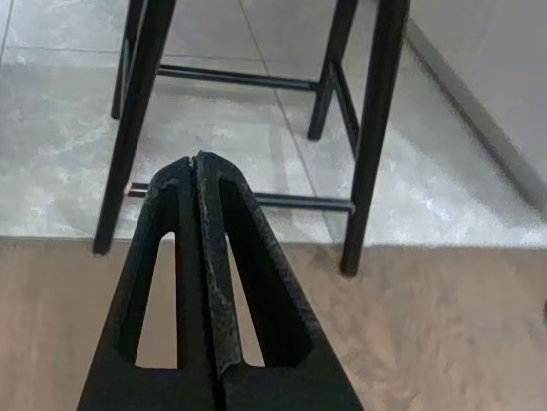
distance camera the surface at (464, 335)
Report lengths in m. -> 1.025 m
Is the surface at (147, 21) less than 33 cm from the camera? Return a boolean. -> false
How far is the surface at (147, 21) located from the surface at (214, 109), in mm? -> 564 mm
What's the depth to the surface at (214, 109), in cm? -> 133.8 cm
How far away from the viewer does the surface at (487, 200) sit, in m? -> 1.288 m
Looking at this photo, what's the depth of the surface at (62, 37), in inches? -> 55.9 in
